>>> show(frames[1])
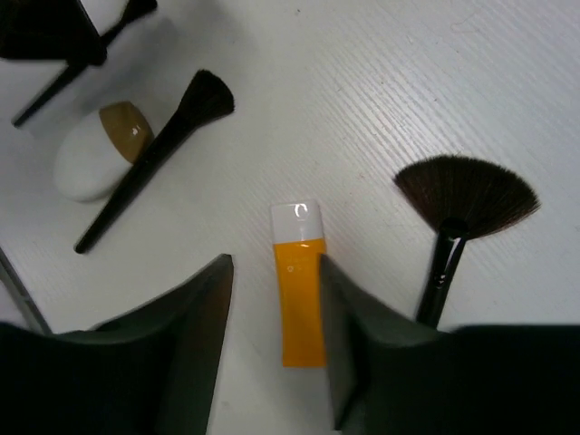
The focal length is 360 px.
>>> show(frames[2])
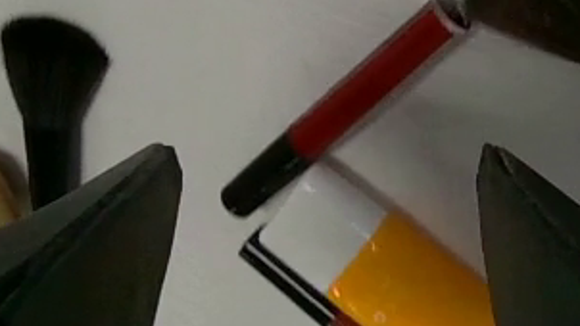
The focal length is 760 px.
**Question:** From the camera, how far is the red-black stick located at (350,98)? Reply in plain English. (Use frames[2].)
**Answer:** Roughly 0.218 meters from the viewpoint.

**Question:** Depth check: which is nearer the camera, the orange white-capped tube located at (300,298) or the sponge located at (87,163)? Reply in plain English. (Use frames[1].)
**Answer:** It looks like the orange white-capped tube is nearer.

